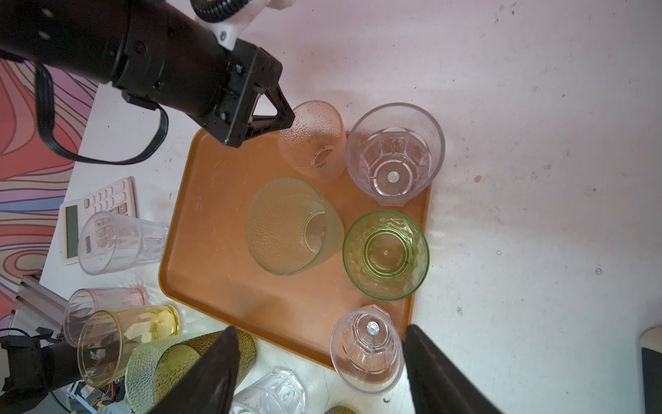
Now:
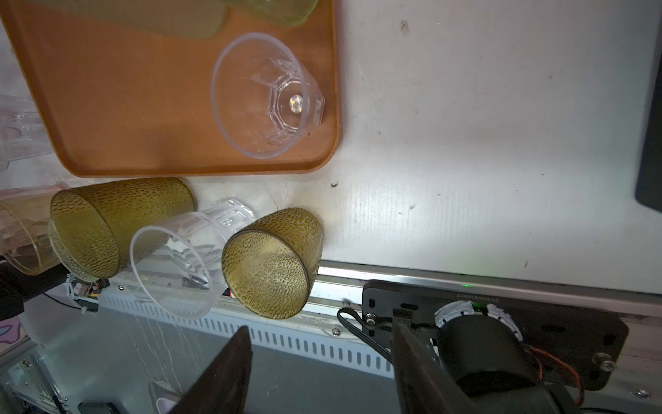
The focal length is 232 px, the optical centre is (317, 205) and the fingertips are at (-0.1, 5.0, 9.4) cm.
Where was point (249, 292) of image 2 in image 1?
out of view
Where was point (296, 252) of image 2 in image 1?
out of view
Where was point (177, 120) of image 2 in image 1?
[271, 292]
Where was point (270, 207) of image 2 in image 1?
[323, 395]
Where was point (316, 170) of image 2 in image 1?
[373, 383]
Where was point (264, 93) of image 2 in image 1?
[350, 308]
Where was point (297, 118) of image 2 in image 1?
[371, 338]
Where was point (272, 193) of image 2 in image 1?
[328, 382]
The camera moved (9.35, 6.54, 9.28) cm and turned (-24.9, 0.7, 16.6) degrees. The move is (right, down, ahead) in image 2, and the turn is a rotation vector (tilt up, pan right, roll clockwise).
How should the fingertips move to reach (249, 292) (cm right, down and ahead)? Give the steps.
Match in image 1: out of view, so can't triangulate
Depth ≈ 19.1 cm
Right of the camera ≈ -5.6 cm
Down from the camera ≈ 6.7 cm
Offset = (right, down, depth) - fingertips = (-5.6, 6.7, 19.1) - (-0.1, 5.0, 9.4) = (-5.5, 1.7, 9.7) cm
Between the fingers? no
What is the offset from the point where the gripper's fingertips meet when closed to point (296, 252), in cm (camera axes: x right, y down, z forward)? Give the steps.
Match in image 1: out of view, so can't triangulate
Depth ≈ 15.8 cm
Right of the camera ≈ -1.4 cm
Down from the camera ≈ 3.0 cm
Offset = (right, down, depth) - fingertips = (-1.4, 3.0, 15.8) - (-0.1, 5.0, 9.4) = (-1.3, -2.0, 6.4) cm
Between the fingers? no
